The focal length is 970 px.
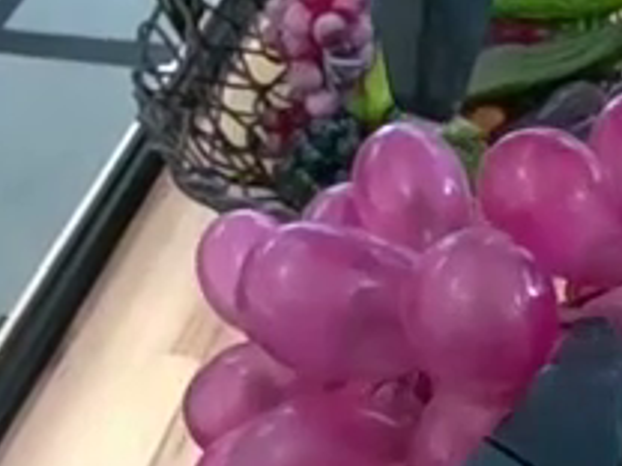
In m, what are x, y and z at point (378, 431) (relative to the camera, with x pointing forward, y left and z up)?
(0.131, -0.009, -0.026)

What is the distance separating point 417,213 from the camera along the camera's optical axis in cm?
13.9

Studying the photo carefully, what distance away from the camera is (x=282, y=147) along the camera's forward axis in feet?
1.983

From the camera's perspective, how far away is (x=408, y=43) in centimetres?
12.1

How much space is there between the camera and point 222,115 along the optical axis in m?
0.676

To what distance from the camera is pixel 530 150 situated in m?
0.132

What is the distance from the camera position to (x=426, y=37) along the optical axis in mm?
120

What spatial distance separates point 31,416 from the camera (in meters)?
0.608

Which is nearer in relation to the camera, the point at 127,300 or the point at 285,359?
the point at 285,359

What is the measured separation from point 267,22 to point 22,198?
4.544 feet

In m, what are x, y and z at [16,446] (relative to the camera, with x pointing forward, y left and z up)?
(0.598, 0.158, -0.119)

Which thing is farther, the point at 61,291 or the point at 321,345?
the point at 61,291

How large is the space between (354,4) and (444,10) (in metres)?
0.463

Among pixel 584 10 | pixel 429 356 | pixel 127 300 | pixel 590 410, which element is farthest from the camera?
pixel 127 300

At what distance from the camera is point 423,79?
0.121 meters

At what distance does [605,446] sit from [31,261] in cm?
190.0

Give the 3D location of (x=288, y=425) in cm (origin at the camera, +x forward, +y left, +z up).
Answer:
(13.7, 0.2, -2.6)

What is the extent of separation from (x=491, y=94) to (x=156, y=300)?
24.2cm

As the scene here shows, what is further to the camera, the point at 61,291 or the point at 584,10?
the point at 61,291

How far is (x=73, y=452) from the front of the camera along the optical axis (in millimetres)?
584

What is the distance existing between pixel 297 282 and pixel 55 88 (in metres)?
2.137

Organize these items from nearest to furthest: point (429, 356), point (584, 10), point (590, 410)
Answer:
point (590, 410) → point (429, 356) → point (584, 10)

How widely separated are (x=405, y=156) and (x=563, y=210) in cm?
2.8
